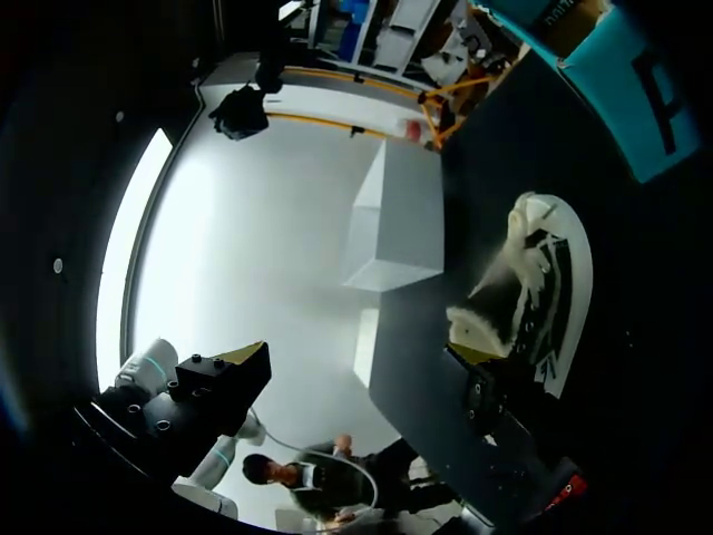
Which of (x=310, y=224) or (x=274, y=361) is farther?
(x=310, y=224)

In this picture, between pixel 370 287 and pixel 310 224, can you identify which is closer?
pixel 370 287

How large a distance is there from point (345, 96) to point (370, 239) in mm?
1703

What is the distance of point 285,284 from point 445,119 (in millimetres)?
1947

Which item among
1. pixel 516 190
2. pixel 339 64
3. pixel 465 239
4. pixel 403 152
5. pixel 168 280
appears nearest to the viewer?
pixel 516 190

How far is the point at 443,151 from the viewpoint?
48.6cm

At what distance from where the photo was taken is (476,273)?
1.101ft

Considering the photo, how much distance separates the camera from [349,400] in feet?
5.00

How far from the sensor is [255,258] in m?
1.56

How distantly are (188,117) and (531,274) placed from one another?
2.69m

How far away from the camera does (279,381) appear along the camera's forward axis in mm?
1447

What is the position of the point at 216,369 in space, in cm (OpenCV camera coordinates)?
(-5.1, 3.8, 6.8)

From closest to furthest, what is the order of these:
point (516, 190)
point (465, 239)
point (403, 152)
point (516, 190) < point (465, 239) < point (403, 152)

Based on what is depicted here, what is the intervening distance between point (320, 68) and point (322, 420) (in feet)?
9.23

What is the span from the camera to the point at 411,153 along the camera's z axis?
479 mm

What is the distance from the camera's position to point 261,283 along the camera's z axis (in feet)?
5.05

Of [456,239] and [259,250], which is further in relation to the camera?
[259,250]

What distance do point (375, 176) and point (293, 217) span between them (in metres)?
1.17

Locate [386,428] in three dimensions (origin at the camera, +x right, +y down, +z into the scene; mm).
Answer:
(221, 1305, 1537)

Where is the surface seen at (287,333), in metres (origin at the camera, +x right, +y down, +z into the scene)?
(-0.482, 0.476, 1.522)

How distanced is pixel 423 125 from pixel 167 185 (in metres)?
2.44

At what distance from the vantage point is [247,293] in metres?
1.51

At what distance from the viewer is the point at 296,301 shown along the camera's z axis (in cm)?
157.3
